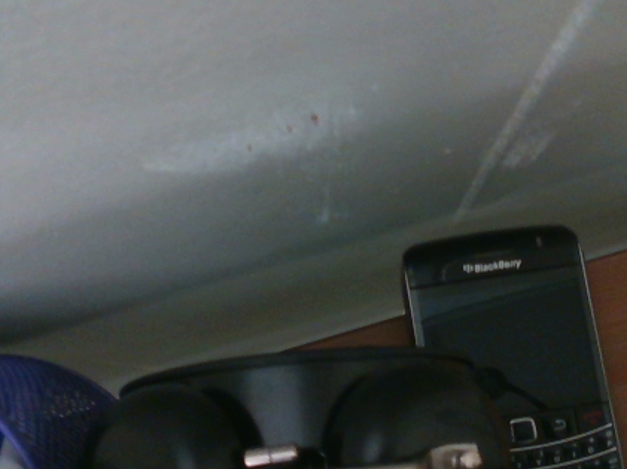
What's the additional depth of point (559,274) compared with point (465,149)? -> 0.056 m
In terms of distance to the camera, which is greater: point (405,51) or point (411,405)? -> Point (411,405)
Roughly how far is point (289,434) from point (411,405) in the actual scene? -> 0.030 m
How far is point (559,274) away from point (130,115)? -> 0.179 m
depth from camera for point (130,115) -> 0.145 m
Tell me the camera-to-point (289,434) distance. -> 0.201 m
